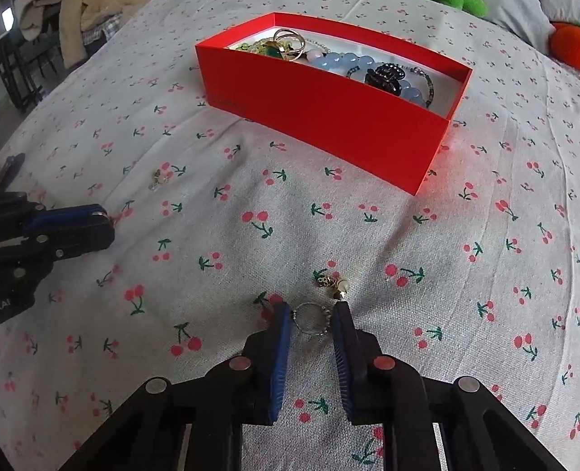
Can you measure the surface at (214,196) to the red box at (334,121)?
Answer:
Straight line: 7.9 cm.
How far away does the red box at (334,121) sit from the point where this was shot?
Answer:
14.5 cm from the camera.
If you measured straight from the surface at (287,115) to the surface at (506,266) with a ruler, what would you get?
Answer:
My estimate is 15.8 cm.
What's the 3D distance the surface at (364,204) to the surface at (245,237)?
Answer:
6.4 cm or so.
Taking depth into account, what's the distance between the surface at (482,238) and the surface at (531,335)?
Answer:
Around 6.2 cm.
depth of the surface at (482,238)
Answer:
Maybe 12.6 cm.
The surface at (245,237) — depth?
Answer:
Approximately 13.8 cm.
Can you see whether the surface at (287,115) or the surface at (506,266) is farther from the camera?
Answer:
It's the surface at (287,115).
